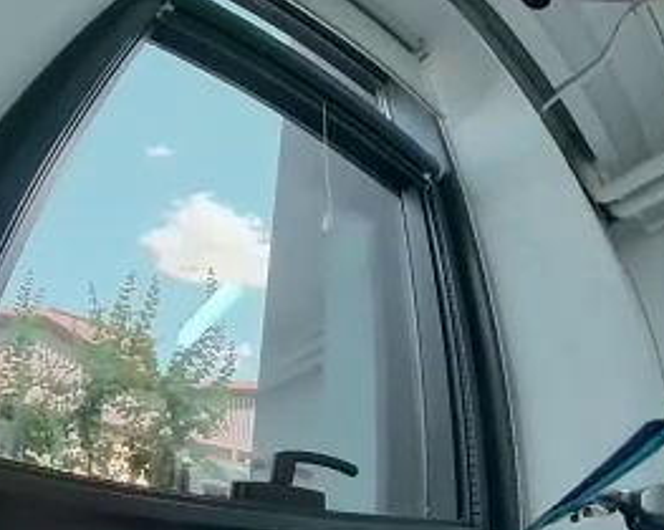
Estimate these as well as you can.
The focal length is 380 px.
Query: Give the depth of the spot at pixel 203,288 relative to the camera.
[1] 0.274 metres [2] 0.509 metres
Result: 2
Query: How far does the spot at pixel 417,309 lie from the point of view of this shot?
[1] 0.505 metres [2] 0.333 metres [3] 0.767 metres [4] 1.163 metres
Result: 3
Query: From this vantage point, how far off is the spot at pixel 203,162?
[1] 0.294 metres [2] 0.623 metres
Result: 2
